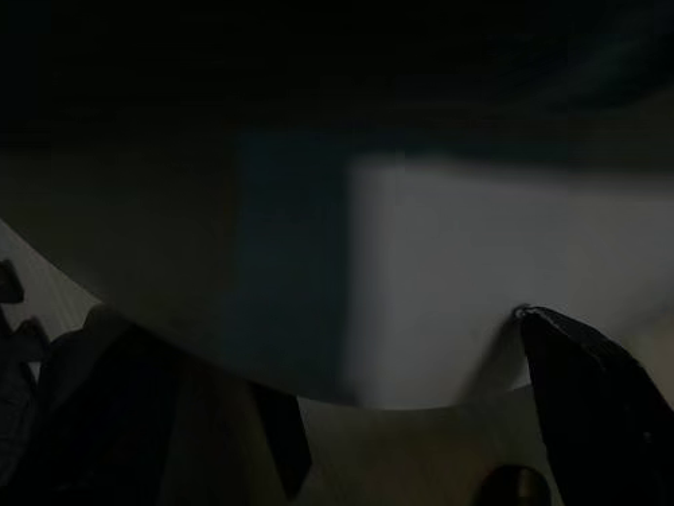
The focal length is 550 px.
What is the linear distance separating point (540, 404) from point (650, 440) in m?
0.03

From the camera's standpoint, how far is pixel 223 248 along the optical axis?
85 millimetres

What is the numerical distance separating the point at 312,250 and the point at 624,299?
69 millimetres

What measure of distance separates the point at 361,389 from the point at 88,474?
0.05 metres

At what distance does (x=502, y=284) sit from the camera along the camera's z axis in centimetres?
10.2

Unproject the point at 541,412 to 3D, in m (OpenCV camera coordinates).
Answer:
(0.036, 0.028, 0.098)

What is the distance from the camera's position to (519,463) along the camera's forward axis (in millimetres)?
584

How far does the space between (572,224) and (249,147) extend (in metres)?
0.06

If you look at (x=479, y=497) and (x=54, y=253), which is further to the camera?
(x=479, y=497)

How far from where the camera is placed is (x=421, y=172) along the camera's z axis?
0.292 ft

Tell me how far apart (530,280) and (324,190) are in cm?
4.6

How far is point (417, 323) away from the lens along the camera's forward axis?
0.320 ft

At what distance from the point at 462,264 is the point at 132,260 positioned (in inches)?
2.19

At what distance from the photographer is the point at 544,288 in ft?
0.35

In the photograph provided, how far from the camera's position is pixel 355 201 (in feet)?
0.28

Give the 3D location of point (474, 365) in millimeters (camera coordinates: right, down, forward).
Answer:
(26, 22, 106)

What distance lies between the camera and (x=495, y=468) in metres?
0.58

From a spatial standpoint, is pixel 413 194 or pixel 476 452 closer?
pixel 413 194

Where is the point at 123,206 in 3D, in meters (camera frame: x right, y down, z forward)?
(-0.033, -0.007, 0.084)

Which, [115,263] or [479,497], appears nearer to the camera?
[115,263]

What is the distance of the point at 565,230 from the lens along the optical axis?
0.10 meters
